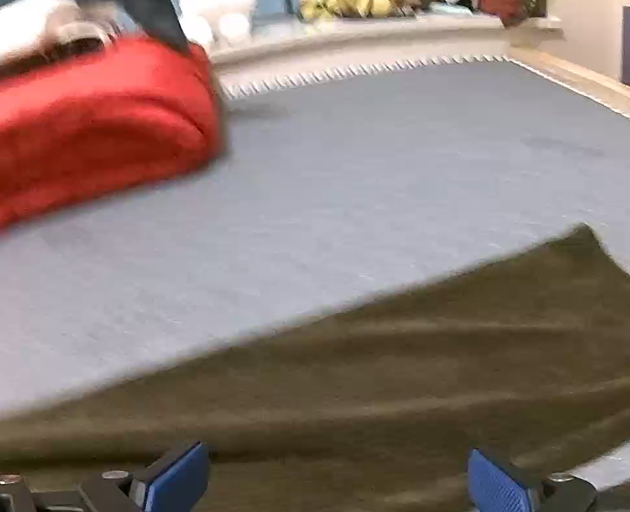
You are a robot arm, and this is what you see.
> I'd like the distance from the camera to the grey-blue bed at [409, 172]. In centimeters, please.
72.9
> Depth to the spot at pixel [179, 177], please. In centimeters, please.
88.6
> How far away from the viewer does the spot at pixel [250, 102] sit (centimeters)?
125.9
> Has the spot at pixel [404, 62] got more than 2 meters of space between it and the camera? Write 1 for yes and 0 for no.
0
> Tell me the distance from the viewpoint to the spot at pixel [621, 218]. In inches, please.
21.4
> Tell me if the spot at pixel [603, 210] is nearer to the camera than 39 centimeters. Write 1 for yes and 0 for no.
0
